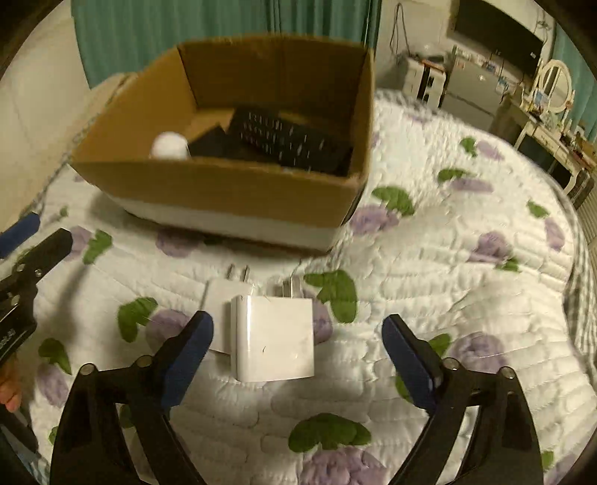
The camera is separated from the surface at (333, 297) by 14.8 cm.
The camera is separated from the surface at (468, 343) by 10.3 cm.
The camera is separated from the surface at (363, 328) by 14.2 cm.
The camera is separated from the surface at (301, 58) by 17.5 cm.
The camera is separated from the surface at (105, 229) by 17.4 cm.
The camera is separated from the surface at (141, 165) by 9.8 cm.
The distance from the camera to the surface at (344, 341) is 14.2 cm.
